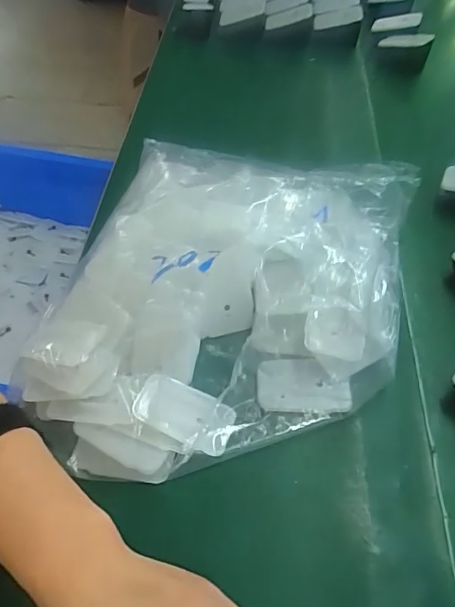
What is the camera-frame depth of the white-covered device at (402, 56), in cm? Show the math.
Edge pixels: (376, 48), (431, 48)
Actual size parallel to the image plane ≈ 7.8 cm
Size in the image = 431 - 376 = 55 px
Focal length ≈ 470 px
Distance = focal length · actual size / size in the image = 470 · 7.8 / 55 = 66.7 cm
